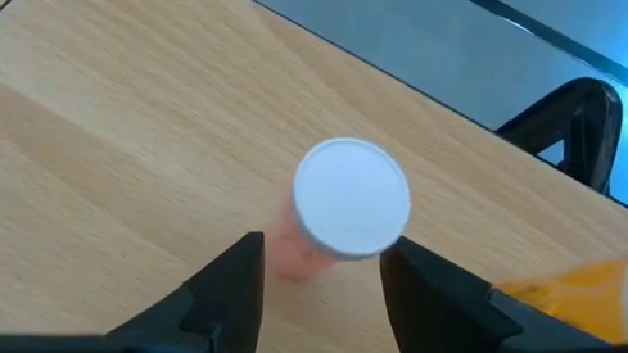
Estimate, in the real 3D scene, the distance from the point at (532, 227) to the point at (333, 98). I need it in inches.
3.7 in or so.

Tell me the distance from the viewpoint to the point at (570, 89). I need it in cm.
The camera is 24.0 cm from the point at (570, 89).

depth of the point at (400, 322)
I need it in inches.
Somewhere near 3.7 in.

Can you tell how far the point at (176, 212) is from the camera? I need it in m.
It's 0.138 m away.

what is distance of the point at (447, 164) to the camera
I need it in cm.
About 17.1 cm.

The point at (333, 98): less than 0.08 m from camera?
No.

